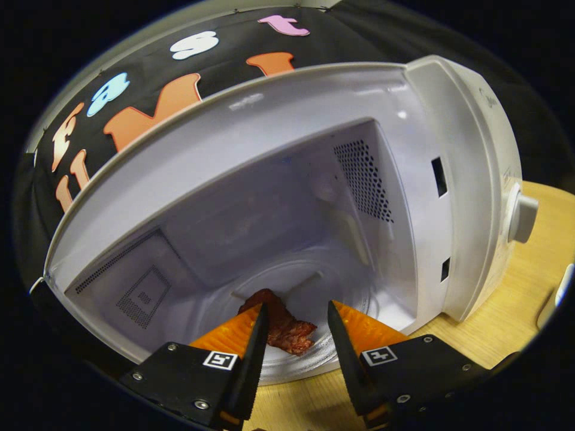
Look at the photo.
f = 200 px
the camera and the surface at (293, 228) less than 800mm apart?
Yep.
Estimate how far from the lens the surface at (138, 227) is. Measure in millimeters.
64
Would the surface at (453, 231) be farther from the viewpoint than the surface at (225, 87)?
Nope.
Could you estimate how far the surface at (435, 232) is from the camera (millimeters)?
84
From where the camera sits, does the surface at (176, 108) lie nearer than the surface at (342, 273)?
Nope.
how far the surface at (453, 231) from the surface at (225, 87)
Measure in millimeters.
622
